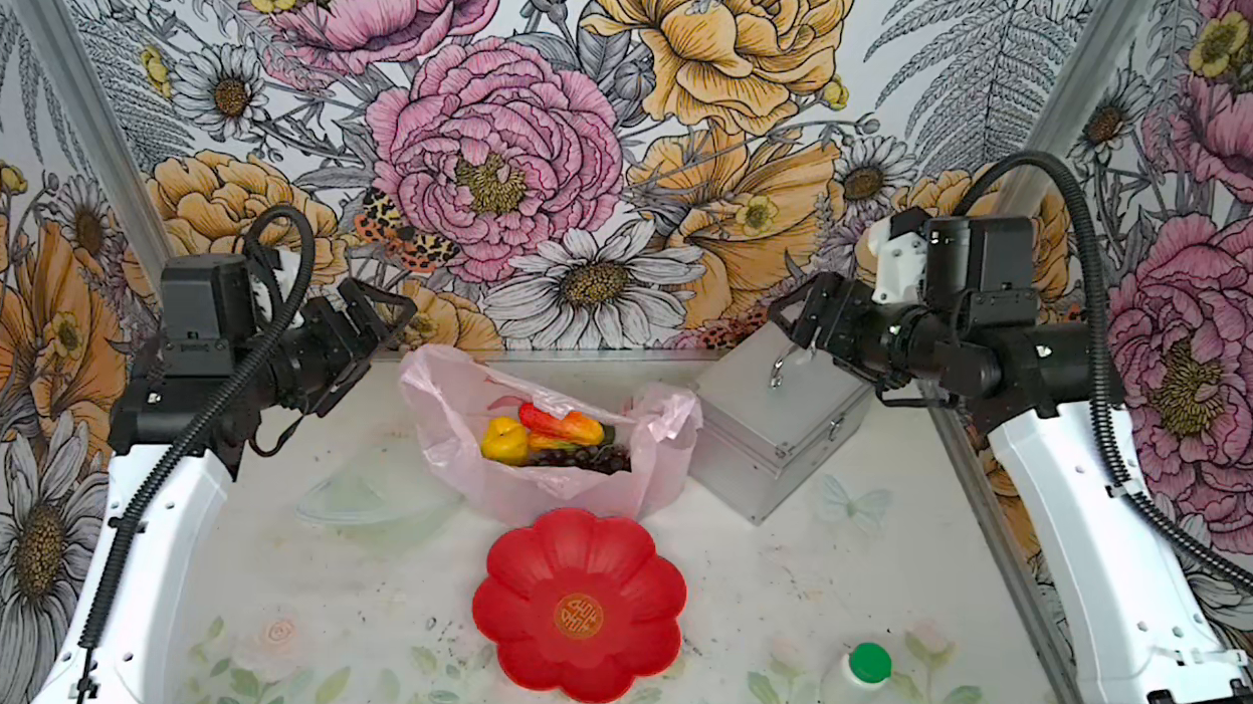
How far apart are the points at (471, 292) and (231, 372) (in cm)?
67.0
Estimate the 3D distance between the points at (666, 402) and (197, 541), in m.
0.420
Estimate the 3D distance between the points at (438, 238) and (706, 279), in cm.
41.4
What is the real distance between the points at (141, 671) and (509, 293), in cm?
86.3
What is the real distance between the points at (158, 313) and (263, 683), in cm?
58.8
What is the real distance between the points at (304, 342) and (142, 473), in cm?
19.4
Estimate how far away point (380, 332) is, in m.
0.640
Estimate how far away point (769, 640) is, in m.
0.933
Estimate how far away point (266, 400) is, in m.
0.611
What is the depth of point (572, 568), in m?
0.997
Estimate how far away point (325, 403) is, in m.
0.721
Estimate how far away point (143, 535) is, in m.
0.464
